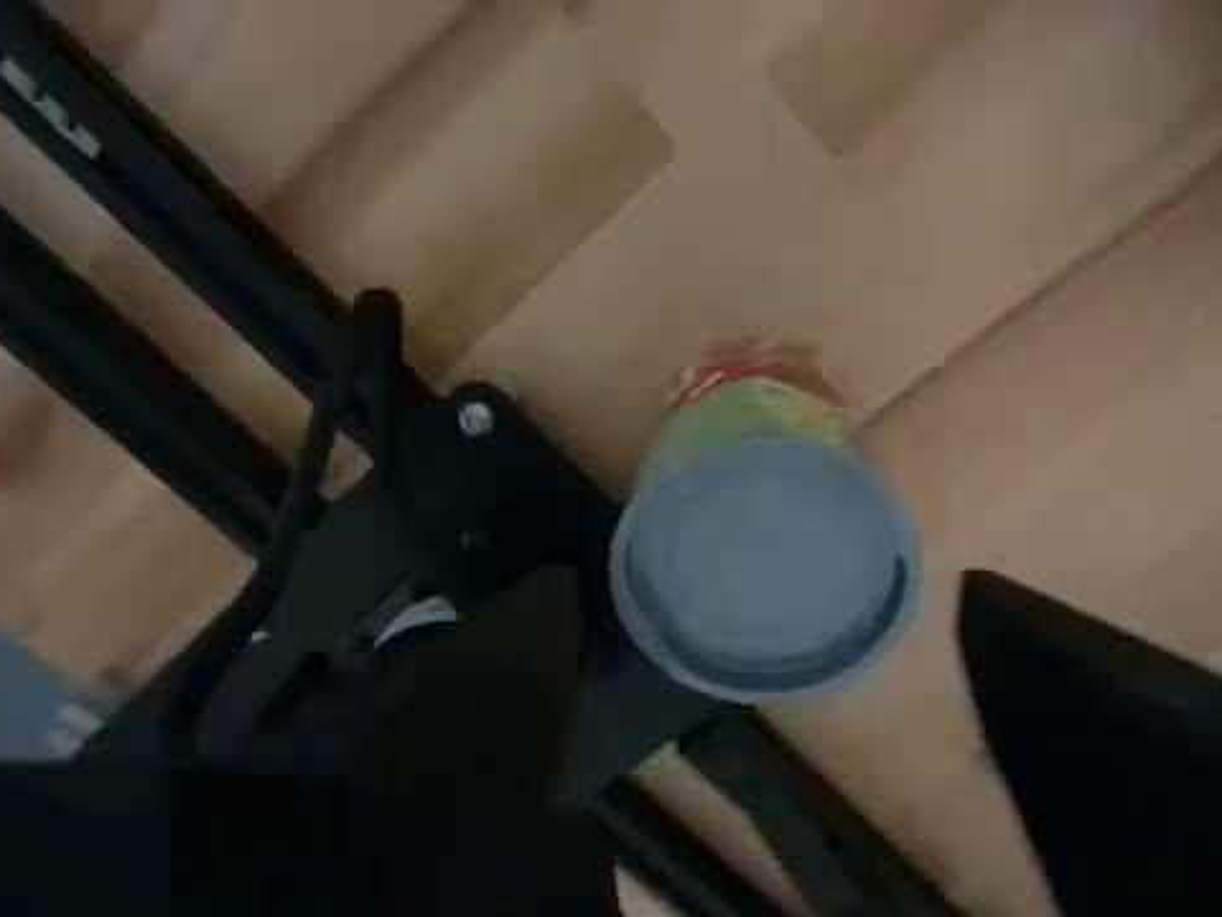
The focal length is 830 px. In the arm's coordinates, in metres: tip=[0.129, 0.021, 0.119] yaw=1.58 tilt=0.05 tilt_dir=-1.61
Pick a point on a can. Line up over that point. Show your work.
Can: pixel (765, 566)
Where the gripper would land: (771, 460)
Error right in the image ≈ 0.000 m
Error up in the image ≈ -0.026 m
Image right, in the arm's axes = (cos(yaw), sin(yaw)) = (cos(1.58), sin(1.58)) = (-0.009, 1.000)
Image up, in the arm's axes = (-sin(yaw), cos(yaw)) = (-1.000, -0.009)
Move = error right × image right + error up × image up = 0.000 × (-0.009, 1.000) + (-0.026) × (-1.000, -0.009) = (0.026, 0.000) m
Goal = tip + move = (0.129, 0.021) + (0.026, 0.000) = (0.155, 0.021) m
Distance to move = √(0.026² + 0.000²) = 0.026 m
Lined up before the move (within 0.02 m)? 0.026 ≥ 0.02, so no
